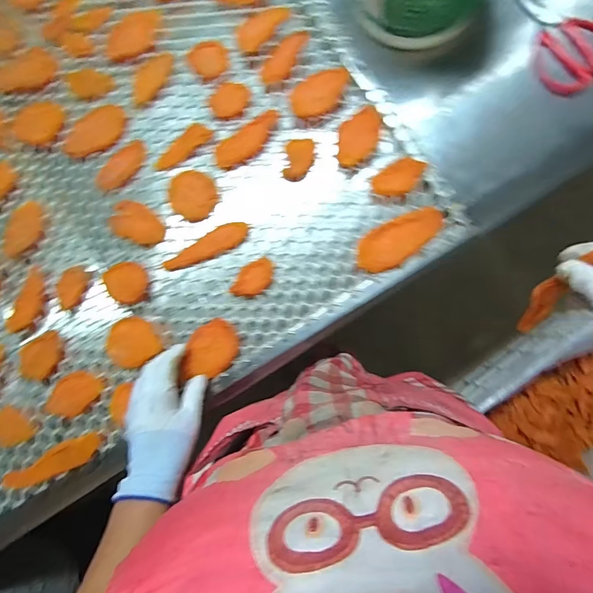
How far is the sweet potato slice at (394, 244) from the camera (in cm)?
49.2
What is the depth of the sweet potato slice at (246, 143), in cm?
53.1
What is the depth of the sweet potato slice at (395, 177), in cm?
50.2
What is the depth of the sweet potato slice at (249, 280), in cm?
51.1
